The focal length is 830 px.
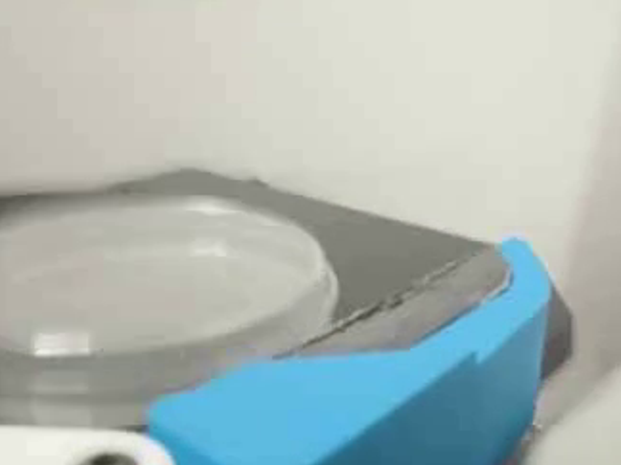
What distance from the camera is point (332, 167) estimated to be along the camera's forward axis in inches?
19.31

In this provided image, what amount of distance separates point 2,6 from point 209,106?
0.862ft

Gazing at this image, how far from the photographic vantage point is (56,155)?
2.378 feet

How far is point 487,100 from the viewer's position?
40.0 cm

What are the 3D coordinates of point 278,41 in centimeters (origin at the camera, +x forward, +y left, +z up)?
(49.9, 1.9, 11.5)

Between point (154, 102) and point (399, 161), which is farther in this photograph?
point (154, 102)

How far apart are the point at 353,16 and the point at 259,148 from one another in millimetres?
122

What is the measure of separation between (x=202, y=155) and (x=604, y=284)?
0.306m

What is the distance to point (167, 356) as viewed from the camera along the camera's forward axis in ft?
0.538

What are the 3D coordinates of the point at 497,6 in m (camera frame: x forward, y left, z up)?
(0.381, -0.088, 0.107)

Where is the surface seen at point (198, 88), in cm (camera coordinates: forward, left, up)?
(57.0, 7.5, 9.8)

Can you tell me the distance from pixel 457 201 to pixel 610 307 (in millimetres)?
96

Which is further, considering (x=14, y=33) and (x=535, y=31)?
(x=14, y=33)

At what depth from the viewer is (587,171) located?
0.369 meters

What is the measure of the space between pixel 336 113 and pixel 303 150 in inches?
1.49

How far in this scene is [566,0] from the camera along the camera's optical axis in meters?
0.353

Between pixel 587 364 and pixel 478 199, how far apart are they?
0.314 ft

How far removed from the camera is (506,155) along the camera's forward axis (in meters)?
0.401

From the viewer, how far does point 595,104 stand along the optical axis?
1.169 feet

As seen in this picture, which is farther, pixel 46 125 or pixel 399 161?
pixel 46 125

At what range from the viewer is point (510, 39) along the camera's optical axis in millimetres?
380
